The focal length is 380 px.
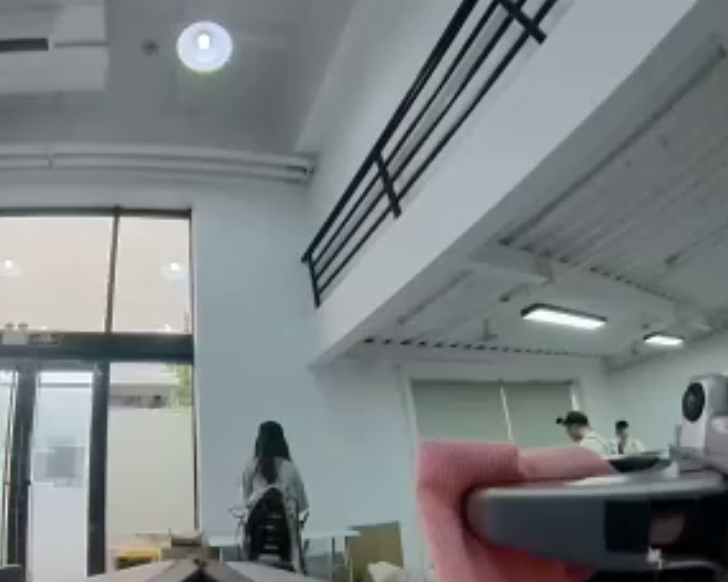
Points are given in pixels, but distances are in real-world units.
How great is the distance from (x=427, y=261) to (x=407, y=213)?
443mm

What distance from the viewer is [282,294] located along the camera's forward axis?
14.137 feet

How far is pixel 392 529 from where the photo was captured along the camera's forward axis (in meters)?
3.697

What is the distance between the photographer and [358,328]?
3424mm

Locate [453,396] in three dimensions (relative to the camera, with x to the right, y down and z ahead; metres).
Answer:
(1.153, 1.271, 4.980)

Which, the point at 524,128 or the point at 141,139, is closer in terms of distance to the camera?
the point at 524,128

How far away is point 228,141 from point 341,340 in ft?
9.782

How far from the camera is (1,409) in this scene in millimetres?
2394

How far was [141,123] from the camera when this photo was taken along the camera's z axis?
4242mm

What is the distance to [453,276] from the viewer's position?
3.296 meters

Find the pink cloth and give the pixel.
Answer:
(453, 529)

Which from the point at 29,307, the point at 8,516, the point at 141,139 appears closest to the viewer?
the point at 8,516

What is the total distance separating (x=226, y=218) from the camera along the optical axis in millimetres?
4457

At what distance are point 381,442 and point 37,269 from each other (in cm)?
429.0

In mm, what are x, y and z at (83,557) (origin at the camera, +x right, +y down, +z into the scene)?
(-2306, 2369, 2239)

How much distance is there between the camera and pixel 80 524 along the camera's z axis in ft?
7.765

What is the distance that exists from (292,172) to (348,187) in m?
1.351

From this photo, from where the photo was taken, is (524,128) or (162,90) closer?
(524,128)
